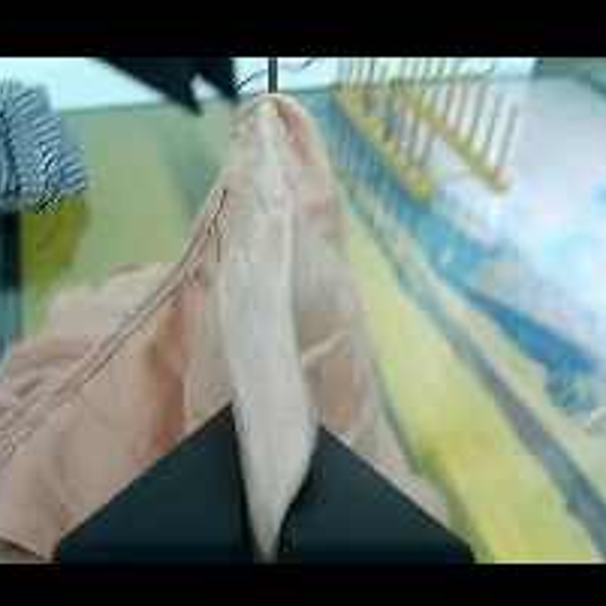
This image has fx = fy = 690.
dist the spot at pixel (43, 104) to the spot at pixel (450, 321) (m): 0.525
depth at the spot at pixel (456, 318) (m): 0.707
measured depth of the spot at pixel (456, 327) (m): 0.695
